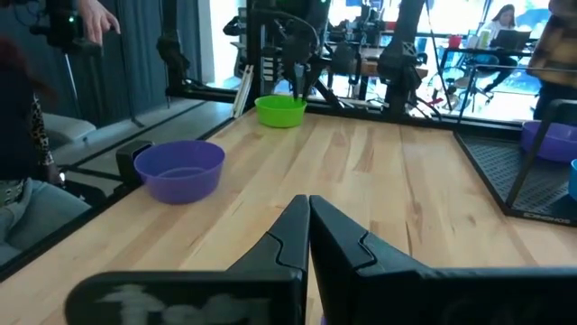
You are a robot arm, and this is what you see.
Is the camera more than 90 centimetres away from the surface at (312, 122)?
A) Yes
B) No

B

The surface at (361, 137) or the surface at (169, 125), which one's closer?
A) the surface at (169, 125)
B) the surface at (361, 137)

B

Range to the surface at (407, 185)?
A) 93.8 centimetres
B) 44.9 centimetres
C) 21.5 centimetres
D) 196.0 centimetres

B

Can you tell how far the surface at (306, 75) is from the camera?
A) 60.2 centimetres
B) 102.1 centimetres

A

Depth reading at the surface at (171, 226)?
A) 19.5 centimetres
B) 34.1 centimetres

B

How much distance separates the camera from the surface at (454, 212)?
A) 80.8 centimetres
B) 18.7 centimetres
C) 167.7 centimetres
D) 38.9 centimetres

D

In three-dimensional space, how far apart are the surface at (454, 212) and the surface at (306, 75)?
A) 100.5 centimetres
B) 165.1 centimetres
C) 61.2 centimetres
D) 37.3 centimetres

D

